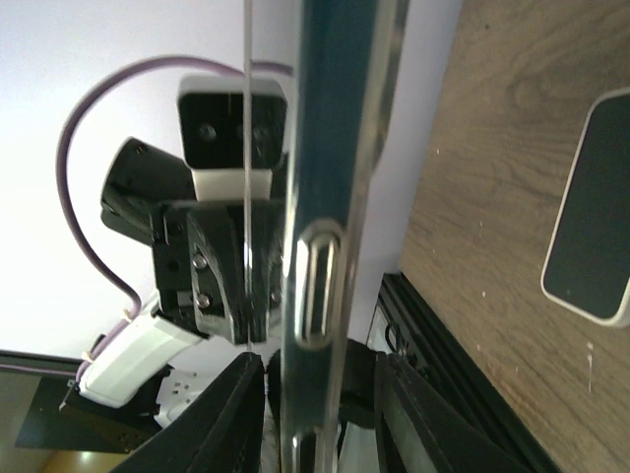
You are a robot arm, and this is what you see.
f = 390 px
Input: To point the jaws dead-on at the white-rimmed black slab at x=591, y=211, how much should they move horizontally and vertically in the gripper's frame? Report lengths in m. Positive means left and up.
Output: (-0.190, -0.025)
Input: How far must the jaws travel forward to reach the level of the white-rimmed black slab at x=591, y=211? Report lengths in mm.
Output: 179
